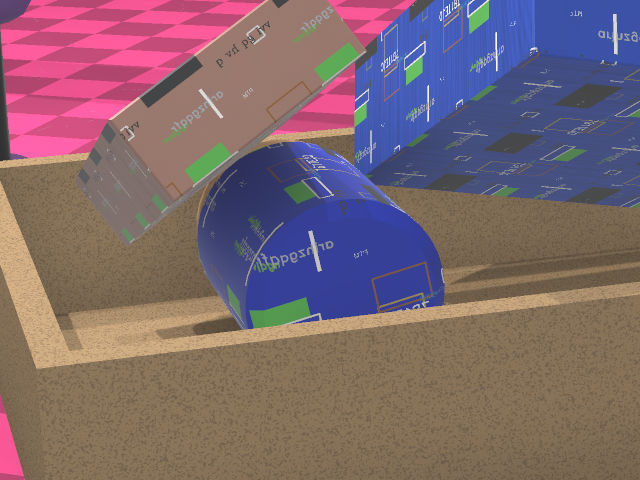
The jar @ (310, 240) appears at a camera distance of 0.718 m.
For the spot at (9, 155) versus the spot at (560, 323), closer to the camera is the spot at (560, 323).
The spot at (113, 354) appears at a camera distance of 0.600 m.
